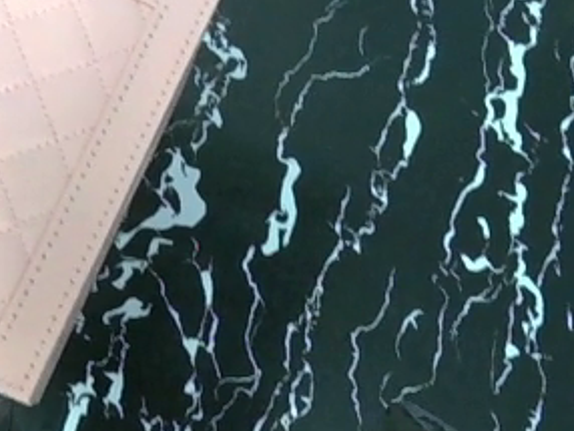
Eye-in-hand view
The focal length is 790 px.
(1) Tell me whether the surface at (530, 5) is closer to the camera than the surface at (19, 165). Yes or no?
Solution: no
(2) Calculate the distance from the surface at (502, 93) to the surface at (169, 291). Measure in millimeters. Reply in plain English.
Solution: roughly 219 millimeters
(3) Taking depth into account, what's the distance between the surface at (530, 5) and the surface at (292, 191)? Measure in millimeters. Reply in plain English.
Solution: Close to 184 millimeters.
